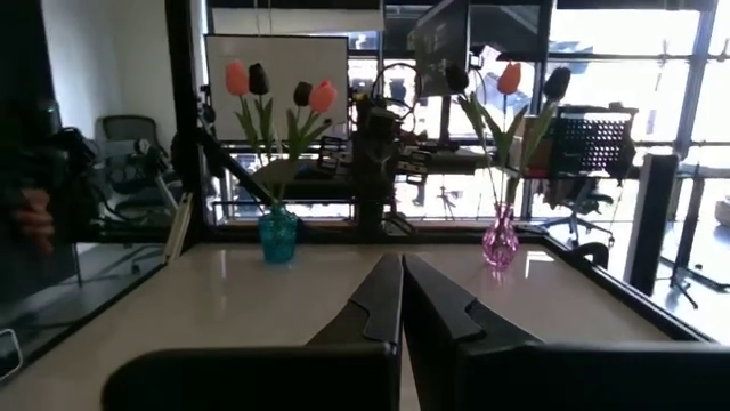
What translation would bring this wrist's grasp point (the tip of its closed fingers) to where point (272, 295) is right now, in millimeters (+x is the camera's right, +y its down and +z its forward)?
(-158, 115, 435)

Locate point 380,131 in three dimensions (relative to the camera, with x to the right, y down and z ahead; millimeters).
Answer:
(14, -121, 615)

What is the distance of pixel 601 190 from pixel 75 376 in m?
3.736

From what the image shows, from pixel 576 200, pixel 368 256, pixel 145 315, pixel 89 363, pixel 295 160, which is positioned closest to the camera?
pixel 89 363

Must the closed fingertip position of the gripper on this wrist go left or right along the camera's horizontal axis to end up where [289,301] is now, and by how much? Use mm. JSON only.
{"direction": "left", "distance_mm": 128}

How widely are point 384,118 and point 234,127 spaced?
9.411 ft

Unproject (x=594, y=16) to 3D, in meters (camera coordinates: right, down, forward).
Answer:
(2.080, -1.756, 3.413)

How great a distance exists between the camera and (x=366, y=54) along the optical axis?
11.469 feet

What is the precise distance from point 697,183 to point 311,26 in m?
3.307

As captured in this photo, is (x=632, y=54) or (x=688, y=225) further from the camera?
(x=632, y=54)

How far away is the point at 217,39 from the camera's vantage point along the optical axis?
303.1 cm

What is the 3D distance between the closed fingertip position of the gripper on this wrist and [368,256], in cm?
59.8

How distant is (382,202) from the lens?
766 mm

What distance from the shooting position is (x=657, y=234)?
2.158 m

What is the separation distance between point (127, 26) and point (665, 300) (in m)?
4.659

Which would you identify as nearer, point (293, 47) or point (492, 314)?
point (492, 314)

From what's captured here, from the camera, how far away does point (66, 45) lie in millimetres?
2727

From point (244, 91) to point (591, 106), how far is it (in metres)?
2.197

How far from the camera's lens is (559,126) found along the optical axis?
2170 millimetres

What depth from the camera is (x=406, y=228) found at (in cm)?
80.2

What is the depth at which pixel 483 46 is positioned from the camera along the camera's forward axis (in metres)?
3.244

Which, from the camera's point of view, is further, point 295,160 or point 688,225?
point 688,225

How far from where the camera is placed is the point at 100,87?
3110mm

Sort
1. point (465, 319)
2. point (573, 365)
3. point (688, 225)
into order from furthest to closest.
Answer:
point (688, 225) > point (465, 319) > point (573, 365)

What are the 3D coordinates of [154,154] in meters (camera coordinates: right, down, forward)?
(-0.470, -0.108, 0.793)

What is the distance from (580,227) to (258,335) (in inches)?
139.02

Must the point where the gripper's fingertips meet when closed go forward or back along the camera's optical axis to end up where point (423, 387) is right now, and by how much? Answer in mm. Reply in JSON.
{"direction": "back", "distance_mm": 29}
